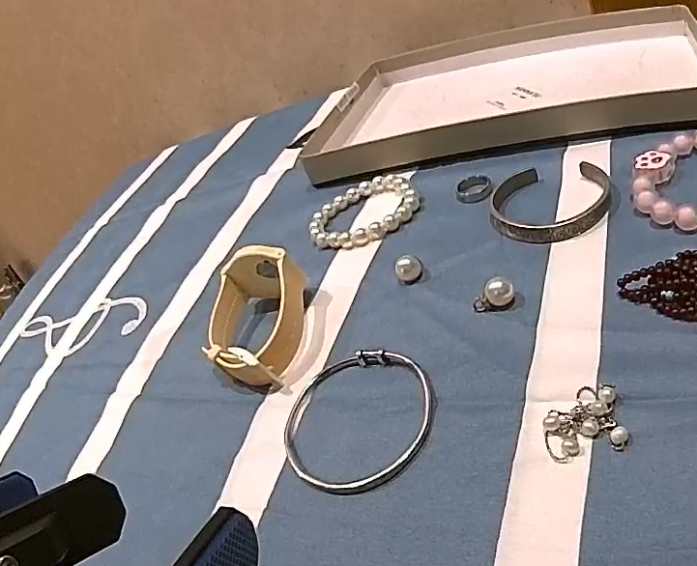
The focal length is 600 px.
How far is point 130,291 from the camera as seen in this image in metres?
0.466

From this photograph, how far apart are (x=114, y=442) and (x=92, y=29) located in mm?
629

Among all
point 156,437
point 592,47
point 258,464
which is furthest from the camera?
point 592,47

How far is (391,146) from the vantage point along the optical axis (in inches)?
15.81

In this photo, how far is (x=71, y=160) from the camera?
2.981ft

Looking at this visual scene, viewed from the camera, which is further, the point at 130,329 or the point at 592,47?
the point at 592,47

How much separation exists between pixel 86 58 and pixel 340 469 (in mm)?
756

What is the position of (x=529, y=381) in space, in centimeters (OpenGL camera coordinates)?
(7.2, -3.9, -23.0)

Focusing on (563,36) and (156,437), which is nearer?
(156,437)

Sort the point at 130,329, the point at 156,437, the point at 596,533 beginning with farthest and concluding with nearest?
the point at 130,329, the point at 156,437, the point at 596,533

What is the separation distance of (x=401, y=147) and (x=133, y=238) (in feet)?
0.959

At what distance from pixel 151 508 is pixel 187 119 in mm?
618

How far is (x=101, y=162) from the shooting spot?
0.888m

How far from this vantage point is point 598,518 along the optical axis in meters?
0.173

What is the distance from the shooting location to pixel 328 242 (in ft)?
1.217

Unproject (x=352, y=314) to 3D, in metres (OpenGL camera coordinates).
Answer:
(0.002, -0.016, -0.314)

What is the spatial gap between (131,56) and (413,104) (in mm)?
451

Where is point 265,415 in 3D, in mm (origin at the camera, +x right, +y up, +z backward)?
(-42, -63, -284)

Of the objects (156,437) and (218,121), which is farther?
(218,121)

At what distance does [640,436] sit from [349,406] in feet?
0.419

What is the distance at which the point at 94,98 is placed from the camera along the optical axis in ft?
2.627

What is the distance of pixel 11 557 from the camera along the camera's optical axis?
111mm

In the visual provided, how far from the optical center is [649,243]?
25.8 cm
